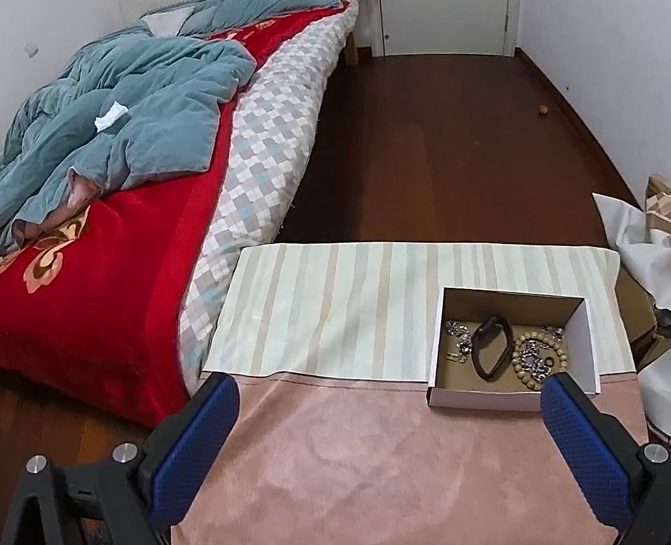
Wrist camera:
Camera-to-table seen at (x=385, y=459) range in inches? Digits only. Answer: 14.3
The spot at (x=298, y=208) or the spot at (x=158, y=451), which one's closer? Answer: spot at (x=158, y=451)
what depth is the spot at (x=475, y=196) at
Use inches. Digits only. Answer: 46.6
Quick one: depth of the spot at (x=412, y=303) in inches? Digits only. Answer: 18.6
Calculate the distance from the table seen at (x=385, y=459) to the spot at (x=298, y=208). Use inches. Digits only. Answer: 40.3
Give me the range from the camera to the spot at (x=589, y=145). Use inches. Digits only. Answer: 49.0
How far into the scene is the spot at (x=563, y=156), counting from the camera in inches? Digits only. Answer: 49.5
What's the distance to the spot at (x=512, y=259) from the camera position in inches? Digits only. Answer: 19.1
